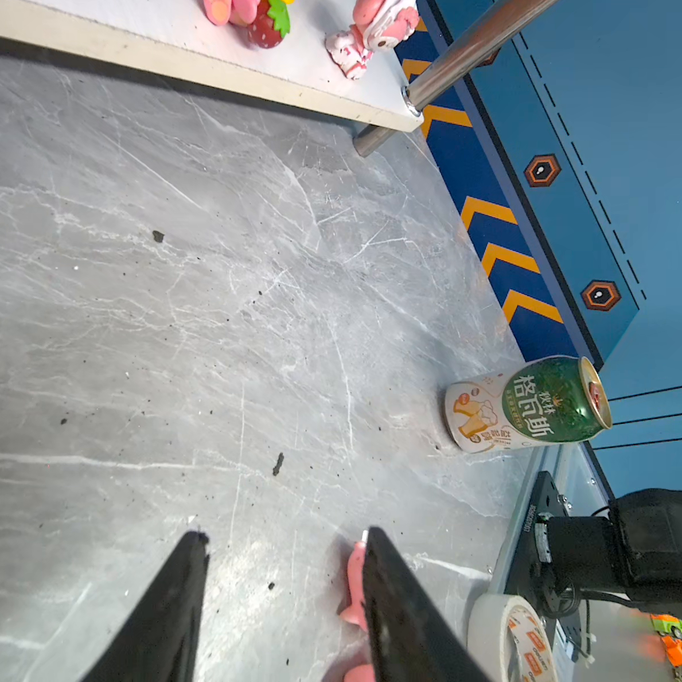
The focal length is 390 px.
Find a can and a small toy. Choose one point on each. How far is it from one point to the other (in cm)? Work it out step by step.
Can: pixel (541, 403), depth ≈ 30.2 cm
Small toy: pixel (273, 18), depth ≈ 19.4 cm
Gap across the image ≈ 28.8 cm
Depth gap = 30.2 - 19.4 = 10.8 cm
Total distance = √(gap across the image² + depth gap²) = √(28.8² + 10.8²) = 30.8 cm
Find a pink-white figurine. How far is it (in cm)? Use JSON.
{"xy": [377, 38], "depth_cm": 26.4}
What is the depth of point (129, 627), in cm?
6.5
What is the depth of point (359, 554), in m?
0.24
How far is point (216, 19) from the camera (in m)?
0.20
